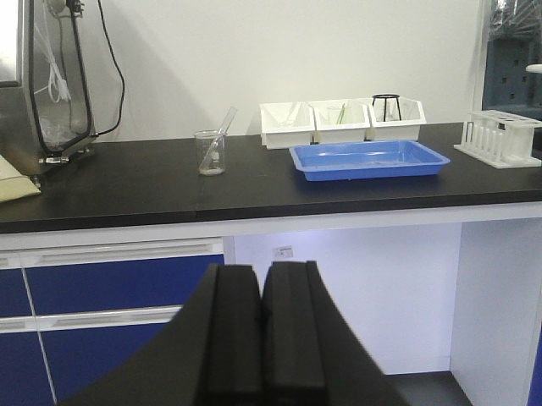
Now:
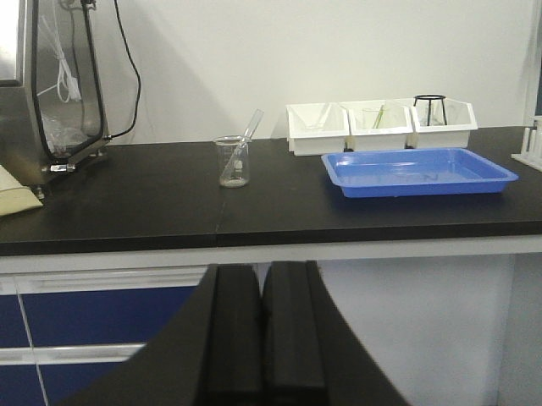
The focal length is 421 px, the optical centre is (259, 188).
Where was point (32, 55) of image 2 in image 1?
[29, 59]
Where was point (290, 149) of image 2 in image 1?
[263, 143]
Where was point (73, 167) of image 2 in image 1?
[66, 159]
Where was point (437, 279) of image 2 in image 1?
[393, 256]
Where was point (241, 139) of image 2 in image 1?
[217, 132]
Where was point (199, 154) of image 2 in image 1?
[180, 149]
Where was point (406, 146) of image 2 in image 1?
[364, 139]
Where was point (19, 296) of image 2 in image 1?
[23, 270]
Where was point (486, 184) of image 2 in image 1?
[424, 167]
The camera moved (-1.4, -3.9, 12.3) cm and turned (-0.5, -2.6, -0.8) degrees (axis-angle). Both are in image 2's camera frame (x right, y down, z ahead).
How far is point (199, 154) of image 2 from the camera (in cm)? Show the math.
In image 1: (180, 149)
Lens distortion: small
Without the rotation = (180, 149) rotated by (0.5, 2.6, 0.8) degrees = (200, 145)
Shift in y = 145 − 154 = -9 px, too small to triangulate
Estimated depth ≈ 118.8 cm
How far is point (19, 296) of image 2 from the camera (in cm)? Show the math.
In image 1: (23, 270)
Lens distortion: small
Without the rotation = (23, 270) rotated by (0.5, 2.6, 0.8) degrees = (47, 261)
Shift in y = 261 − 296 = -35 px
Pixels from centre = 261 − 188 = 73 px
Depth = (focal length × move down − pixels from centre × move ahead) ÷ shift = (421 × (-3.9) − 73 × 12.3) ÷ (-35) = (-1641.9 − 897.9) ÷ (-35) = -2539.8 ÷ (-35) = 72.6 cm
